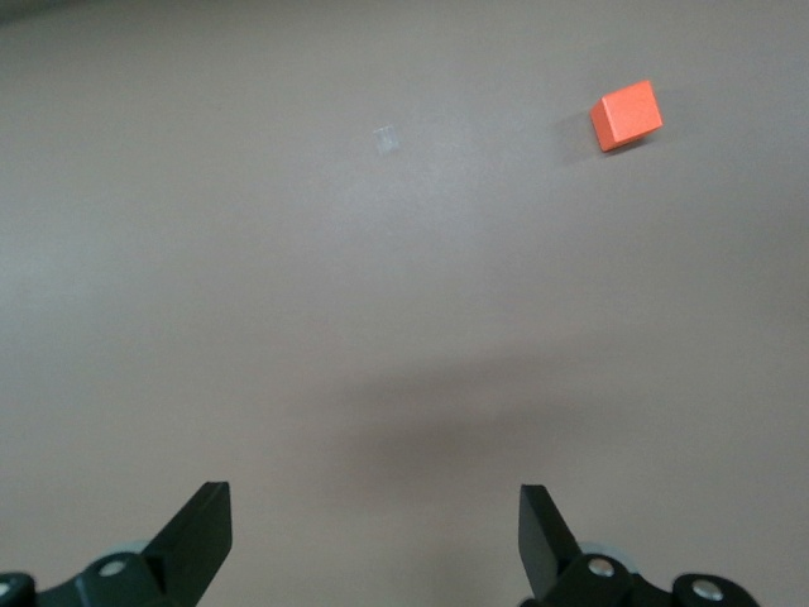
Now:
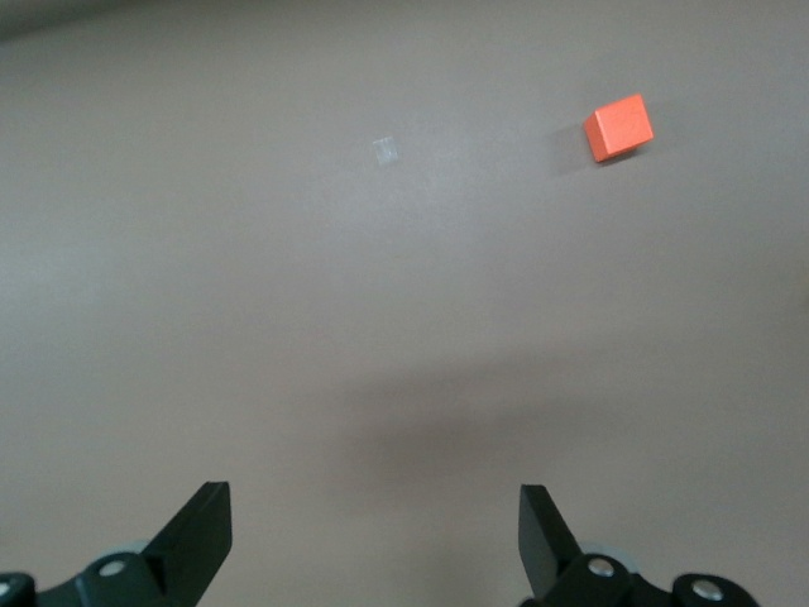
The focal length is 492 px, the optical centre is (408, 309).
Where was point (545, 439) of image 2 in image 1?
[549, 436]
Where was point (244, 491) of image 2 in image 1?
[244, 491]
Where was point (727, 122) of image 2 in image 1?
[739, 109]
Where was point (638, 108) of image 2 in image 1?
[647, 94]
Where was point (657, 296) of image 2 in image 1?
[666, 290]
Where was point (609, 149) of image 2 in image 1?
[617, 138]
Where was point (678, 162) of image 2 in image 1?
[687, 151]
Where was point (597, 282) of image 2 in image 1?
[603, 275]
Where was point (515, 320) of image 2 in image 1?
[518, 314]
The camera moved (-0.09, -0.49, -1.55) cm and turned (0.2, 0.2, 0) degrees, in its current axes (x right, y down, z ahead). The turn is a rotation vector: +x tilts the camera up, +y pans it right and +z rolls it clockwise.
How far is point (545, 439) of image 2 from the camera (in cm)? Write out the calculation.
Match in image 1: (549, 436)
Lens distortion: small
Corrected for the turn = (549, 436) rotated by (-0.2, -0.2, 0) degrees = (547, 438)
Disparity in x = 547 - 545 = 2 px, too small to triangulate
Depth: about 60.1 cm
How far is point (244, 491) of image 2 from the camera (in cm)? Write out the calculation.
Match in image 1: (244, 491)
Lens distortion: small
Corrected for the turn = (244, 491) rotated by (-0.2, -0.2, 0) degrees = (242, 493)
Disparity in x = 242 - 244 = -2 px, too small to triangulate
Depth: about 64.4 cm
